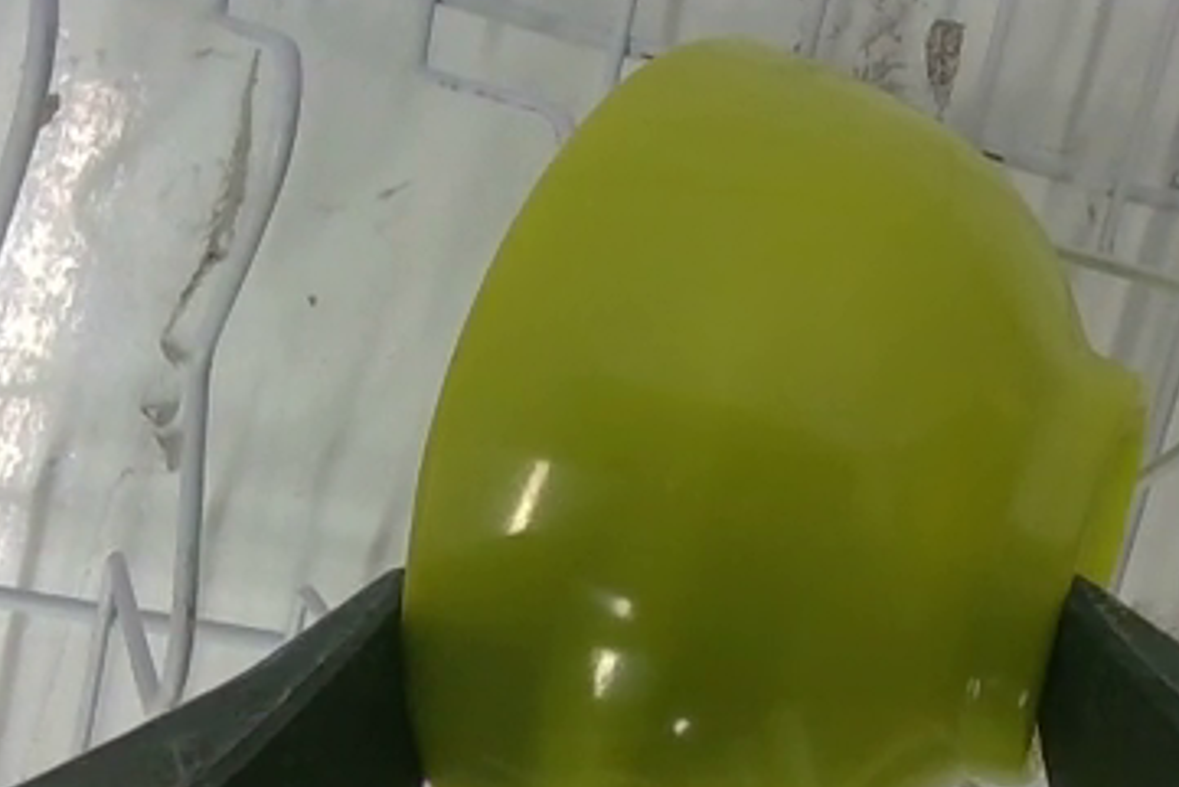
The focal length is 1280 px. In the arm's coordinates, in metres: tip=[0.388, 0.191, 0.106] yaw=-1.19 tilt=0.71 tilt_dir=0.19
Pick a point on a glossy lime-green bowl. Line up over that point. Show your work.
Glossy lime-green bowl: pixel (782, 449)
Going straight down, the gripper lands at: (735, 605)
Gap right in the picture ~ 0.001 m
Gap up in the picture ~ 0.022 m
Picture right, in the arm's axes = (cos(yaw), sin(yaw)) = (cos(-1.19), sin(-1.19)) = (0.372, -0.928)
Picture up, in the arm's axes = (-sin(yaw), cos(yaw)) = (0.928, 0.372)
Move = gap right * picture right + gap up * picture up = 0.001 * (0.372, -0.928) + 0.022 * (0.928, 0.372) = (0.021, 0.007) m
New position = tip + move = (0.388, 0.191) + (0.021, 0.007) = (0.409, 0.198) m
Distance to move = sqrt(0.021**2 + 0.007**2) = 0.022 m
Lined up already (within 0.02 m)? 0.022 >= 0.02, so no
